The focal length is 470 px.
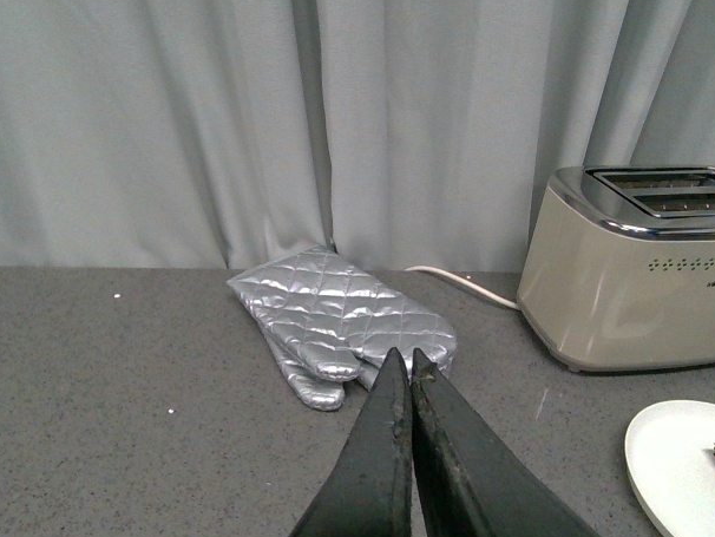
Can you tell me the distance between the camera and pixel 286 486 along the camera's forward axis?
37.9 cm

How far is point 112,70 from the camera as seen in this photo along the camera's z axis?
20.37 inches

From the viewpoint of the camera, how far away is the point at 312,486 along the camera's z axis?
37.9cm

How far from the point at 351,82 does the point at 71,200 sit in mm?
390

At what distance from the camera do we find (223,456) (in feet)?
1.316

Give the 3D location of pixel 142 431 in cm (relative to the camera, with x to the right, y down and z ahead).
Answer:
(-19.5, 14.8, 42.0)

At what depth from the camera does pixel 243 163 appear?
0.594m

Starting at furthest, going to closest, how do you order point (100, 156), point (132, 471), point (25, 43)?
point (100, 156) → point (25, 43) → point (132, 471)

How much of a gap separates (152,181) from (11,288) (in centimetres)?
23.8

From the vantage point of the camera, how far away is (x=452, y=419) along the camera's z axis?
0.246 feet

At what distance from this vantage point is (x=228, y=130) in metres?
0.570

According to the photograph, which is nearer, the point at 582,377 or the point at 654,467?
the point at 654,467

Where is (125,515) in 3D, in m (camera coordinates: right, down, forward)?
(-0.178, 0.189, 0.352)

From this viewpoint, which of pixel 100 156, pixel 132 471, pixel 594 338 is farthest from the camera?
pixel 100 156

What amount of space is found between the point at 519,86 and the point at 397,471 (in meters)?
0.547

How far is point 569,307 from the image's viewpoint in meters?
0.475

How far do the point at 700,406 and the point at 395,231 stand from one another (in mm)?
387

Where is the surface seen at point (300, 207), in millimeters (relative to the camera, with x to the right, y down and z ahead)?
(-74, -79, 613)

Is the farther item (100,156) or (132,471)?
(100,156)

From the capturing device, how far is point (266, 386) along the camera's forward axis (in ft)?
1.557

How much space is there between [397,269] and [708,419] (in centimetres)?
39.0

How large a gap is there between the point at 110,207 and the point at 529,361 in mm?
551

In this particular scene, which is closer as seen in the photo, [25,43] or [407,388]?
[407,388]
